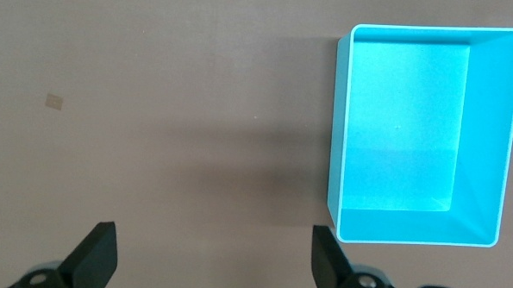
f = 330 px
In the approach direction, what's the distance between the fingertips and the turquoise bin seen at 340,129 in millimetres?
Answer:
About 353 millimeters
does the gripper need to shift left to line up with the turquoise bin seen at 340,129
Write 1 for yes and 0 for no.
Answer:
0
